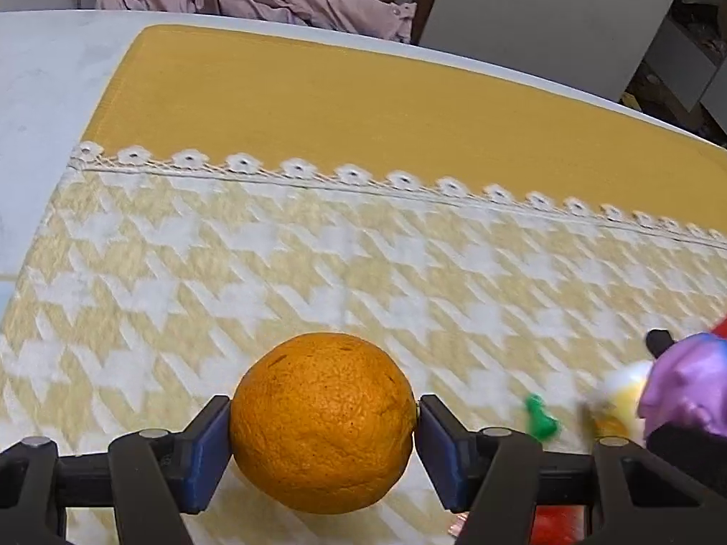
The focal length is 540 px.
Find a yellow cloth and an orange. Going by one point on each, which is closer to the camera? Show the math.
Yellow cloth: at (220, 93), depth ≈ 37.6 cm
Orange: at (324, 414), depth ≈ 12.6 cm
Depths: 12.6 < 37.6
Answer: orange
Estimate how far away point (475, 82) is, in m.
0.456
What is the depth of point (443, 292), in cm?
30.3
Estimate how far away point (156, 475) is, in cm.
8.6
